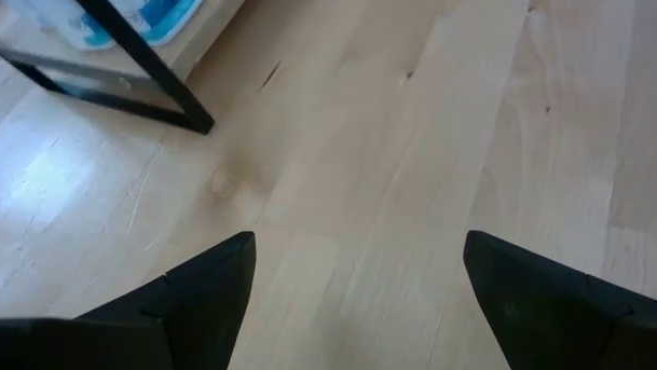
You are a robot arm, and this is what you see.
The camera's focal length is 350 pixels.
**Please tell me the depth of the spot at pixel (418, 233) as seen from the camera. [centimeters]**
Estimated at 15.1 centimeters.

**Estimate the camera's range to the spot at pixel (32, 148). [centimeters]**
Depth: 26.4 centimeters.

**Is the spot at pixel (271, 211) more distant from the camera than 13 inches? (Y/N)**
N.

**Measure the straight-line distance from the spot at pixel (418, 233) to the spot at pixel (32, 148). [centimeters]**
~29.3 centimeters

